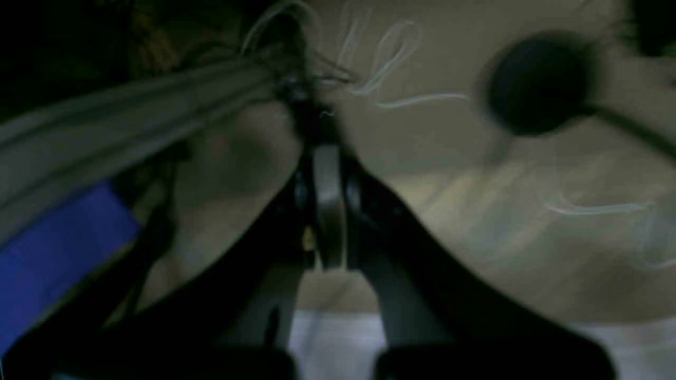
(1) Kindly provide the distance between point <627, 96> and point <647, 82>. In centimeters, please.
Solution: approximately 1.4cm
(2) Check: point <647, 82> nearer than 8cm to camera? True or false?
Solution: false
(3) Can you tell how far point <627, 96> is from the camera, in centimeters?
Solution: approximately 19.8cm
